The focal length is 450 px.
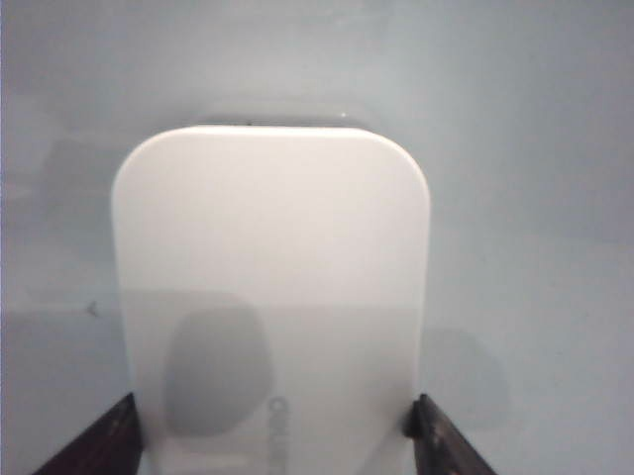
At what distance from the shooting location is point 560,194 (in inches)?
4.88

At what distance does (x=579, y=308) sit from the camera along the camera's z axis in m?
0.134

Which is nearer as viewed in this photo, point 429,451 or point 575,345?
point 429,451

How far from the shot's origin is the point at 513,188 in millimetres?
123

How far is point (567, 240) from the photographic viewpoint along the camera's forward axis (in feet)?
0.420

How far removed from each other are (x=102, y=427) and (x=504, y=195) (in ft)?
0.361

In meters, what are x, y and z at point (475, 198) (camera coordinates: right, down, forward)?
(0.042, -0.010, 0.123)

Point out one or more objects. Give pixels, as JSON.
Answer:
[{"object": "eraser", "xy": [272, 298]}]

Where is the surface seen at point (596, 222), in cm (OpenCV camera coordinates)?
(7.7, -0.4, 12.7)

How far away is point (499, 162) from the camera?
0.396 feet

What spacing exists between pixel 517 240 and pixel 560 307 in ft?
0.084

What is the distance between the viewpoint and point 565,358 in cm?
13.9

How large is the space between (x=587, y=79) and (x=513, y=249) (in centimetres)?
4.8

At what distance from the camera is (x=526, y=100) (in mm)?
116

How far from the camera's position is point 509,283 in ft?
0.429

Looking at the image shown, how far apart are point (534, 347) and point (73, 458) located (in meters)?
0.123
